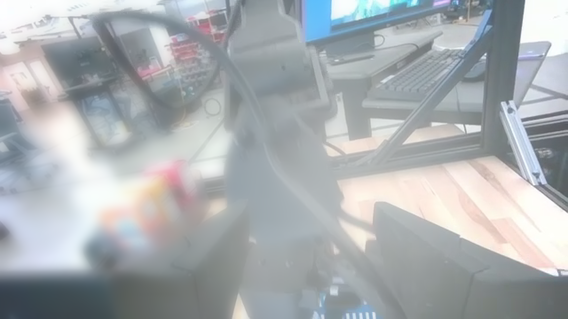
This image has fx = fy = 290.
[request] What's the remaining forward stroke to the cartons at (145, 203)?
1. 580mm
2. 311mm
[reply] 2
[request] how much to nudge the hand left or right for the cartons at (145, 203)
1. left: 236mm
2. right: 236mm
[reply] 1
